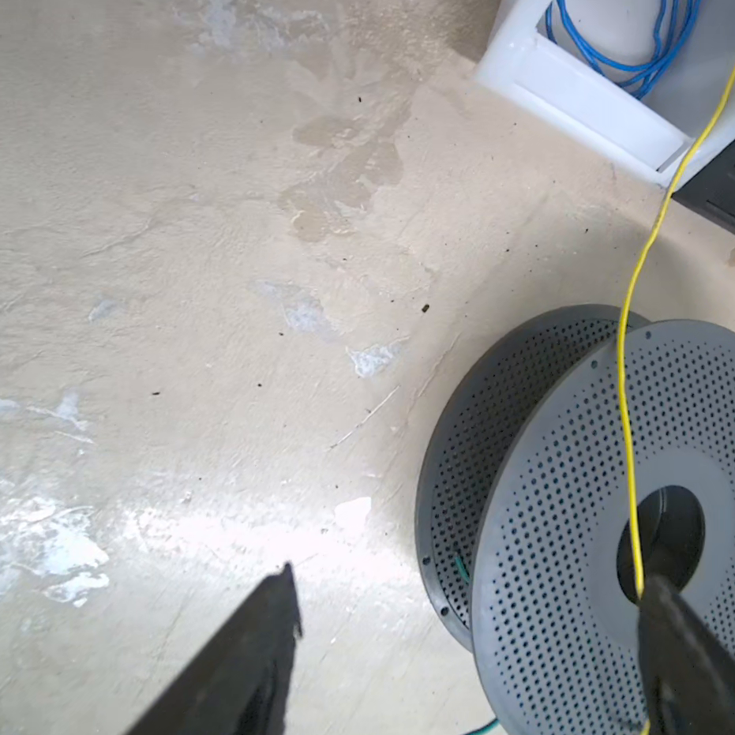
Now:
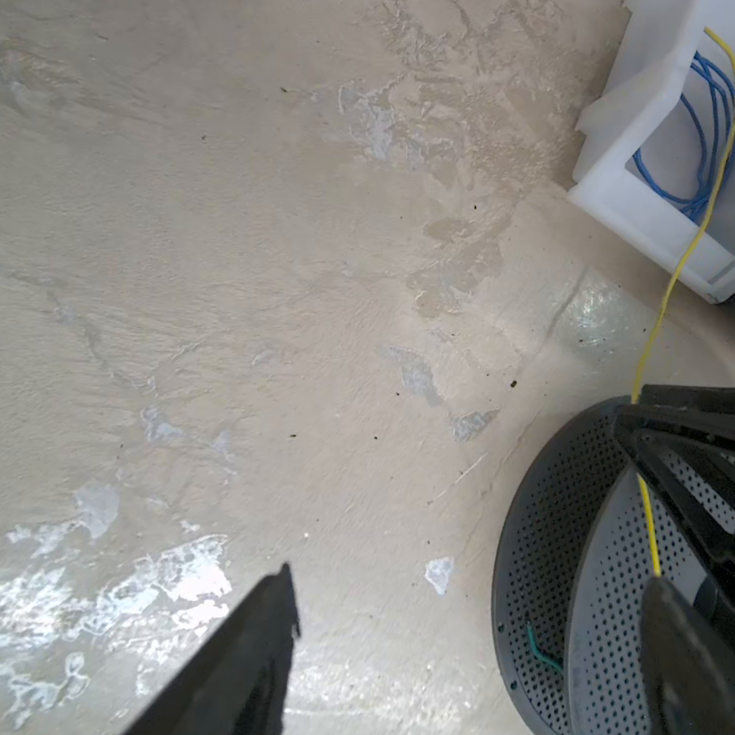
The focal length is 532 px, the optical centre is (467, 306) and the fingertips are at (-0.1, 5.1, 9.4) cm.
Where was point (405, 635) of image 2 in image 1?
[319, 579]
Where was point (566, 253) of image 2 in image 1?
[484, 146]
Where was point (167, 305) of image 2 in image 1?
out of view
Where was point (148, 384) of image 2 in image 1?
out of view
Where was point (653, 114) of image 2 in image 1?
out of view
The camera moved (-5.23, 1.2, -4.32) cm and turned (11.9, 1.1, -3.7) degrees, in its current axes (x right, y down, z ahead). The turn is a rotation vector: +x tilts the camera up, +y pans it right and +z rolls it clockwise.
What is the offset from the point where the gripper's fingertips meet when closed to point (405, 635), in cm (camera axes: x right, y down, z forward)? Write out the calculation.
Match in image 1: (319, 579)
Lens distortion: small
Without the rotation = (319, 579) rotated by (-11.9, -1.1, 3.7) degrees = (262, 727)
Disparity in x = 262 − 405 = -143 px
Pixels from centre = 262 − 467 = -205 px
Depth = (focal length × move right − pixels from centre × move ahead) / disparity = (532 × (-5.23) − (-205) × (-4.32)) / (-143) = (-2782.36 − 885.6) / (-143) = -3667.96 / (-143) = 25.7 cm
Right of the camera ≈ -3.0 cm
Down from the camera ≈ 14.9 cm
Offset = (right, down, depth) − fingertips = (-3.0, 14.9, 25.7) − (-0.1, 5.1, 9.4) = (-2.9, 9.8, 16.3) cm
Between the fingers? no
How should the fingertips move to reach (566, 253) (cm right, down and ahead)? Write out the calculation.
Match in image 1: (484, 146)
Lens distortion: small
Without the rotation = (484, 146) rotated by (-11.9, -1.1, 3.7) degrees = (480, 262)
Disparity in x = 480 − 566 = -86 px
Pixels from centre = 480 − 467 = 13 px
Depth = (focal length × move right − pixels from centre × move ahead) / disparity = (532 × (-5.23) − 13 × (-4.32)) / (-86) = (-2782.36 − (-56.16)) / (-86) = -2726.2 / (-86) = 31.7 cm
Right of the camera = (x − centre x) × depth / focal length = (566 − 467) × 31.7 / 532 = 5.9 cm
Down from the camera = (y − centre y) × depth / focal length = (253 − 306) × 31.7 / 532 = -3.2 cm
Offset = (right, down, depth) − fingertips = (5.9, -3.2, 31.7) − (-0.1, 5.1, 9.4) = (6.0, -8.3, 22.3) cm
Between the fingers? no
